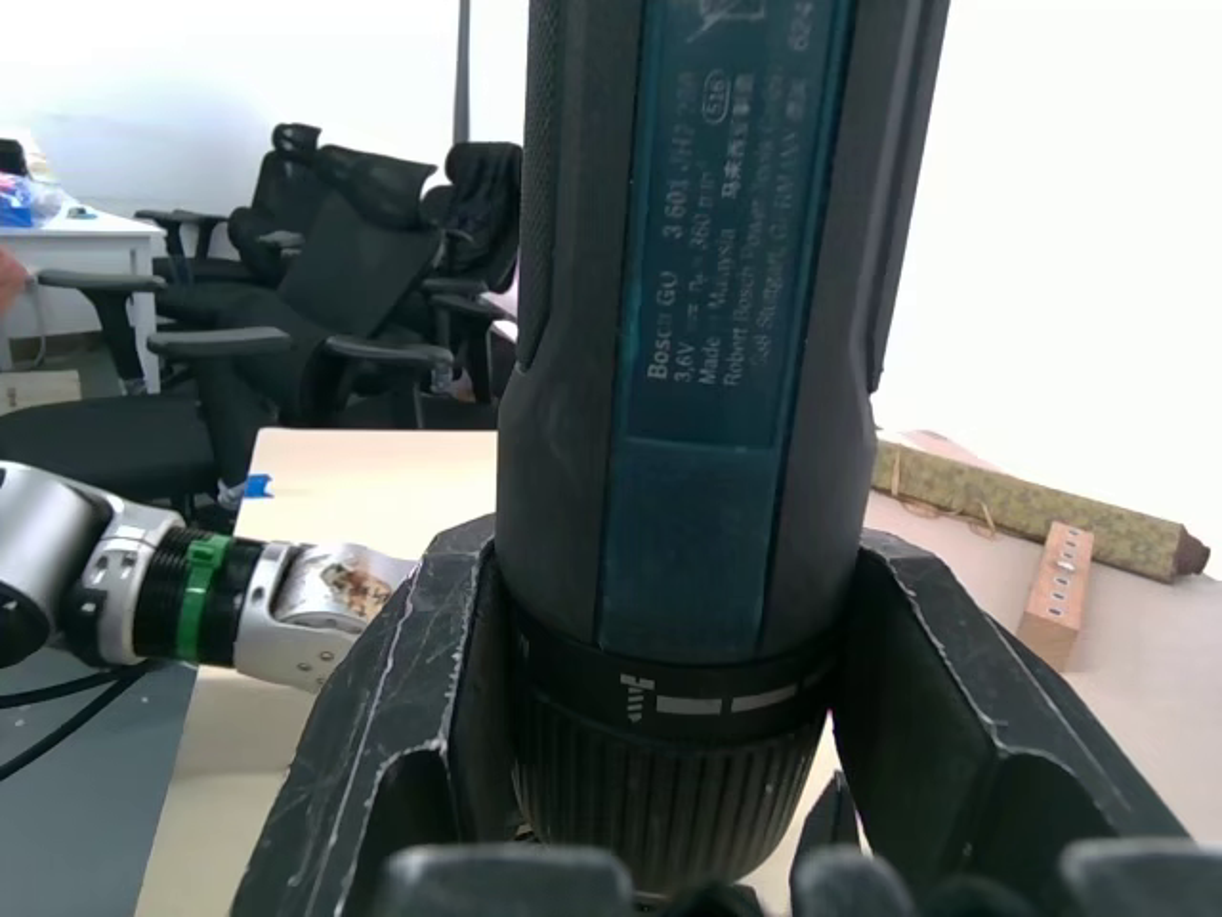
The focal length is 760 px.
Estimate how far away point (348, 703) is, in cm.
6.1
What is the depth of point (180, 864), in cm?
28.0
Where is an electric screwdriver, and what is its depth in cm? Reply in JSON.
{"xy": [718, 170], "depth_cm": 5.8}
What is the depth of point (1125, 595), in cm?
60.3
